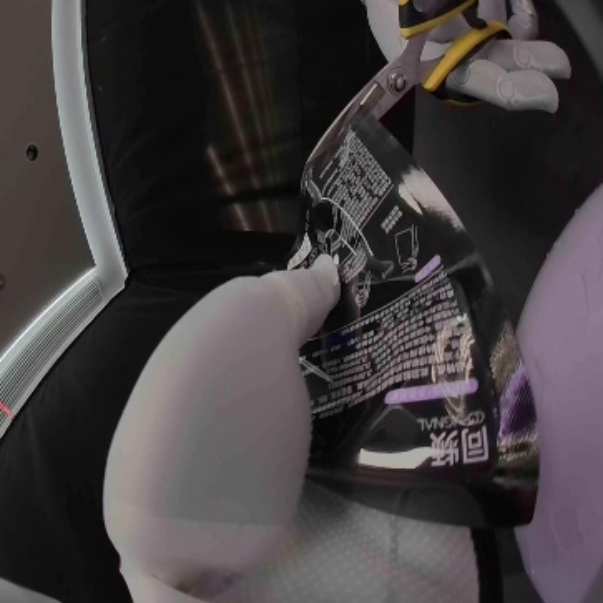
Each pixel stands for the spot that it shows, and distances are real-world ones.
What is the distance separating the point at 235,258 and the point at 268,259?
20.3cm

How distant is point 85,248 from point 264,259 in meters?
1.12

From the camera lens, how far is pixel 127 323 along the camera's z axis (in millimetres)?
1023

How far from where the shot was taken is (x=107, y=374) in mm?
744

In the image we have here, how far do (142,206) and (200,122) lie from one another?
1.866 feet

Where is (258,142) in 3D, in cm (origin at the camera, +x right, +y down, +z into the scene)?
(-19.6, -63.2, 100.2)

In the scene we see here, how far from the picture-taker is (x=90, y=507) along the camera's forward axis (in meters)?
0.36

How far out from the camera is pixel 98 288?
107.2cm

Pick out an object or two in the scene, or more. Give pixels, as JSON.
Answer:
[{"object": "glossy black foil packet", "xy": [386, 336]}]

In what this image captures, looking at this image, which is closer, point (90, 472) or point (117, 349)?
point (90, 472)

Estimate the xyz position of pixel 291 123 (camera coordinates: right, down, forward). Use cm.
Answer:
(-3.0, -67.6, 95.9)

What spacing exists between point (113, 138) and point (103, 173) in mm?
195

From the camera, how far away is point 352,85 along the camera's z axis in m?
0.84

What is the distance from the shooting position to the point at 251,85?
0.88 metres

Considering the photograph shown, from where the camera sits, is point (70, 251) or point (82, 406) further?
point (70, 251)

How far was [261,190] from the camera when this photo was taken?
1114mm

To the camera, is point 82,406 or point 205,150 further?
point 205,150

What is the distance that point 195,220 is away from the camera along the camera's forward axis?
118.5cm
